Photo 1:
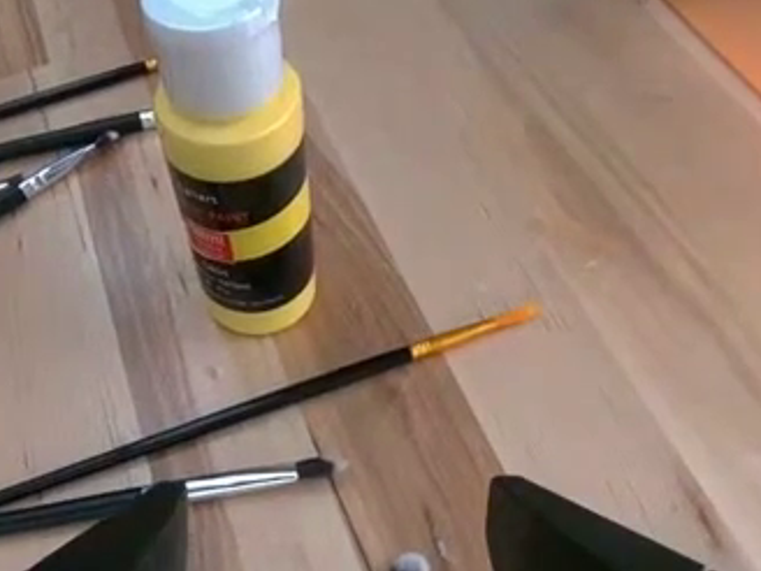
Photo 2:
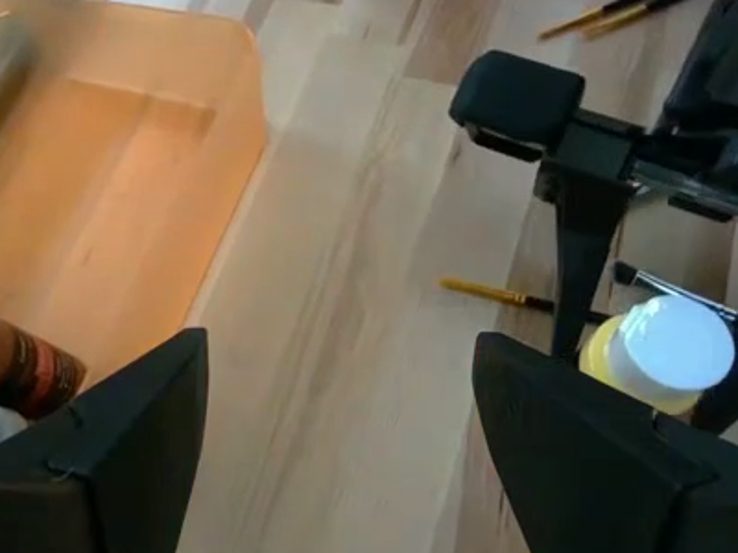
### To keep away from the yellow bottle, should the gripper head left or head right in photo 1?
right

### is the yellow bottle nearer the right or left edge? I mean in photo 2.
right

